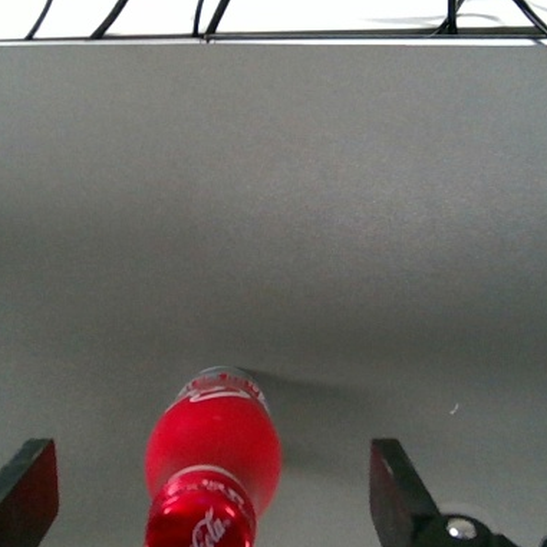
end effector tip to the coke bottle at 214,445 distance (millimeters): 32
